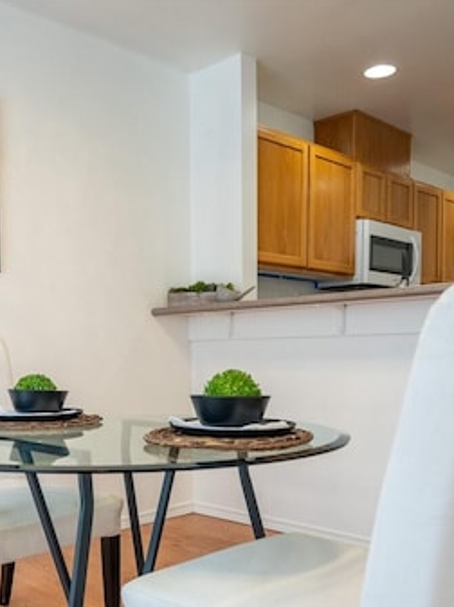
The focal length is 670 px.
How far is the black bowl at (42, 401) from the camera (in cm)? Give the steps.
Endpoints: (9, 396), (66, 398)
Physical size ≈ 15.2 cm
Size in the image = sqrt((66 - 9)^2 + (398 - 396)^2) = 57 px
Distance = focal length * physical size / size in the image = 670 * 15.2 / 57 = 178.7 cm
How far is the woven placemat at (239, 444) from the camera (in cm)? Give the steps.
Endpoints: (145, 438), (311, 440)
Physical size ≈ 33.2 cm
Size in the image = sqrt((311 - 145)^2 + (440 - 438)^2) = 166 px
Distance = focal length * physical size / size in the image = 670 * 33.2 / 166 = 134.0 cm
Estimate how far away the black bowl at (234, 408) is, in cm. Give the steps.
Endpoints: (190, 399), (269, 401)
Physical size ≈ 16.5 cm
Size in the image = sqrt((269 - 190)^2 + (401 - 399)^2) = 79 px
Distance = focal length * physical size / size in the image = 670 * 16.5 / 79 = 139.9 cm
